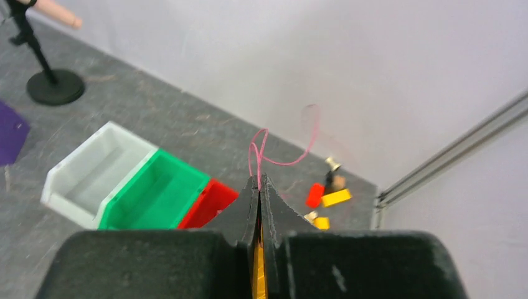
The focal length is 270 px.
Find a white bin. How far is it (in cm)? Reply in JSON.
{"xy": [86, 179], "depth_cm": 54.4}
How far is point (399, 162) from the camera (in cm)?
63.6
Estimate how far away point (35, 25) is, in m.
0.750
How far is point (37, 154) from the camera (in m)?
0.552
